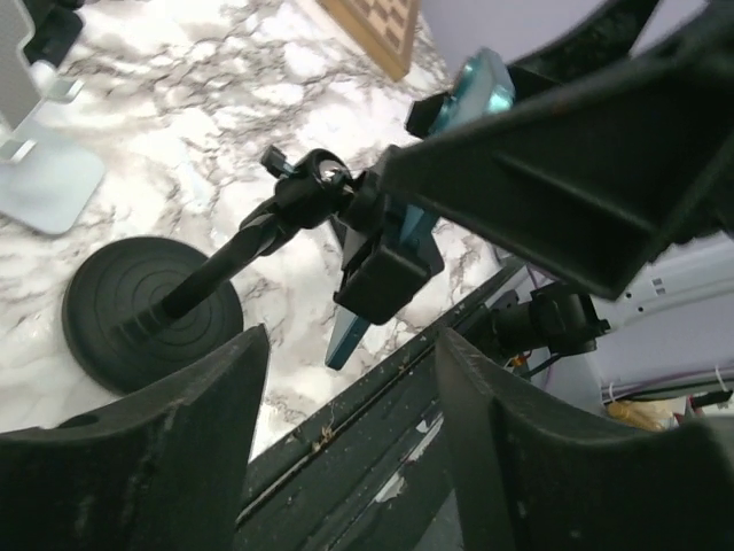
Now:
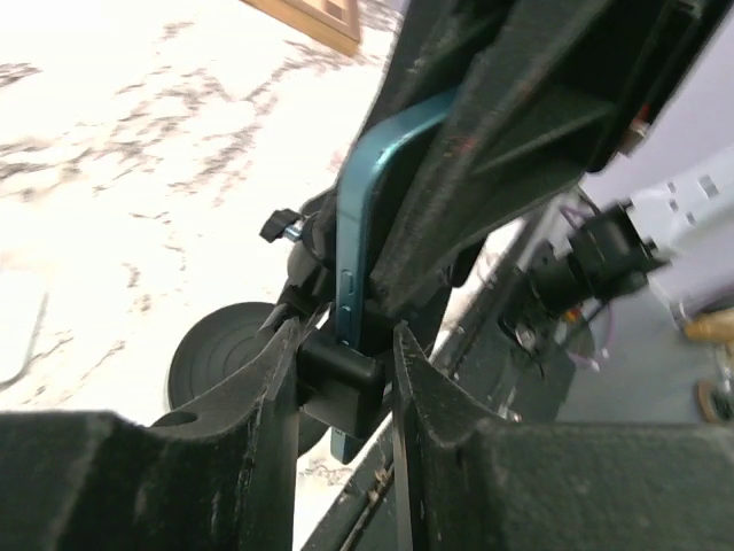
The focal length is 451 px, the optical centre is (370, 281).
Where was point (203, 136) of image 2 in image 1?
[259, 100]
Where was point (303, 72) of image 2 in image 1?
[352, 80]
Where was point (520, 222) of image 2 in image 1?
[496, 269]
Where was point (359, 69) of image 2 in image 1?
[397, 95]
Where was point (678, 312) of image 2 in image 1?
[607, 392]
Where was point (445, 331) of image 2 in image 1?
[411, 332]
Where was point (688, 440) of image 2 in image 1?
on the gripper
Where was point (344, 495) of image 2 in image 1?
[292, 437]
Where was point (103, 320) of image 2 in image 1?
[140, 217]
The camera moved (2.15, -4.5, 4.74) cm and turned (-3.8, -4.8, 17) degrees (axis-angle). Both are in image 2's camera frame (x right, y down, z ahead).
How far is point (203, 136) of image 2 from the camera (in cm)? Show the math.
In image 1: (259, 100)
Lens distortion: small
With the camera's turn undone = (259, 100) rotated by (3.8, 4.8, -17) degrees = (243, 105)
Shift in x = 243 - 203 = 40 px
Pixels from centre = 243 - 370 = -127 px
Depth = (focal length · move right - pixels from centre · move ahead) / shift = (451 · 2.15 - (-127) · 4.74) / 40 = (969.65 - (-601.98)) / 40 = 1571.63 / 40 = 39.3 cm
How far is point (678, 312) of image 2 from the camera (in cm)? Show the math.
In image 1: (607, 392)
Lens distortion: small
With the camera's turn undone = (607, 392) rotated by (3.8, 4.8, -17) degrees = (674, 284)
Shift in y = 284 - 312 = -28 px
Pixels from centre = 284 - 281 = 3 px
Depth = (focal length · move down - pixels from centre · move ahead) / shift = (451 · (-4.5) - 3 · 4.74) / (-28) = (-2029.5 - 14.22) / (-28) = -2043.72 / (-28) = 73.0 cm
